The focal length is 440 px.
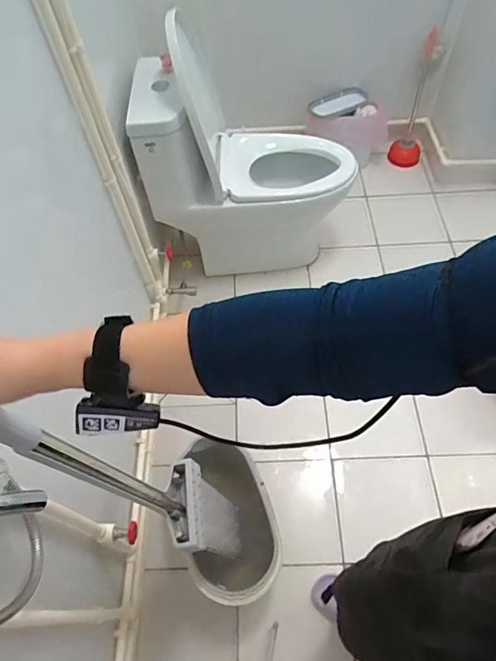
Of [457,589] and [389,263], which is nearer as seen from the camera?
[457,589]

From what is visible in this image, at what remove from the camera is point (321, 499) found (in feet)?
4.45

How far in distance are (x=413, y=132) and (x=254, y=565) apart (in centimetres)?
204.5

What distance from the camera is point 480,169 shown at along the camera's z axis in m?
1.91

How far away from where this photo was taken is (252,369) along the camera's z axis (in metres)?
0.34

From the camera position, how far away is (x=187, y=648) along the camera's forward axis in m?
1.19

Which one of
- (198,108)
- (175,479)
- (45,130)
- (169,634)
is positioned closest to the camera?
(175,479)

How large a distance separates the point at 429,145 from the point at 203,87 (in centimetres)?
124.2

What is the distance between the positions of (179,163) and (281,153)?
43.9 centimetres

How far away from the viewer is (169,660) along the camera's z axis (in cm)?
116.1

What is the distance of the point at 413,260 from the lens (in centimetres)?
186.5

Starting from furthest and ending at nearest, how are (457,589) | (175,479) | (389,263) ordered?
(389,263) → (175,479) → (457,589)

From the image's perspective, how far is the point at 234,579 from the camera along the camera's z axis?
3.890 ft

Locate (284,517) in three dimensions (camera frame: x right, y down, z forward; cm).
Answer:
(11.3, 57.1, 132.8)

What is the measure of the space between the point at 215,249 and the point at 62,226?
0.61 metres

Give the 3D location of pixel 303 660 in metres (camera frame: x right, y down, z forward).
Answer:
(0.149, 0.889, 1.154)

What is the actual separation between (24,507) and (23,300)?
989 mm

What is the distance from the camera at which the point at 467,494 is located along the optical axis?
3.683ft

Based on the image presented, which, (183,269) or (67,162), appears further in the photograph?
(183,269)

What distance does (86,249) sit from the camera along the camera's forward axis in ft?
4.25

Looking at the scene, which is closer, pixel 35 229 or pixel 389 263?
pixel 35 229

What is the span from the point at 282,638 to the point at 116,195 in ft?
4.23

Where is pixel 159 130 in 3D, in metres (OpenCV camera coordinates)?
(-0.250, -0.563, 1.281)
